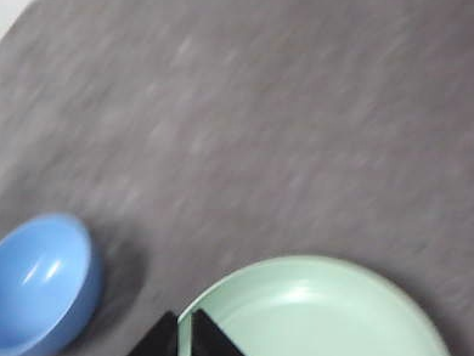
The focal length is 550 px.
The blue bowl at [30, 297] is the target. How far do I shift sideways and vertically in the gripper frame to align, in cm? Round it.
Left by 14cm, down by 21cm

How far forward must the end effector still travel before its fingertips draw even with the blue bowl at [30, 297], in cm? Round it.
Around 35cm

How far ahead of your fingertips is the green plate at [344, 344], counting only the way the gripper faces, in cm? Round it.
Around 20cm

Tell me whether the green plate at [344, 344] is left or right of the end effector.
Right

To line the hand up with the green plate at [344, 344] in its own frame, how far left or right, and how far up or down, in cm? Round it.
Right by 11cm, down by 15cm

